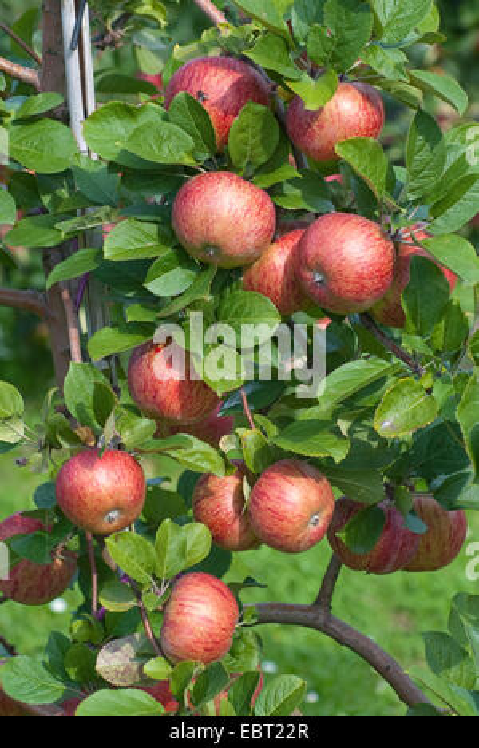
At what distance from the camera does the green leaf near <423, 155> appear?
1038 mm

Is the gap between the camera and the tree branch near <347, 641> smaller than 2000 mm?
yes

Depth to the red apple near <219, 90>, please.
1058 mm

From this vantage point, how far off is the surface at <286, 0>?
1075 mm

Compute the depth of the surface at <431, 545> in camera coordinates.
1210 mm

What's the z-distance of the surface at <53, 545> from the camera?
1160 mm

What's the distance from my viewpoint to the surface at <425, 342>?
1066 mm

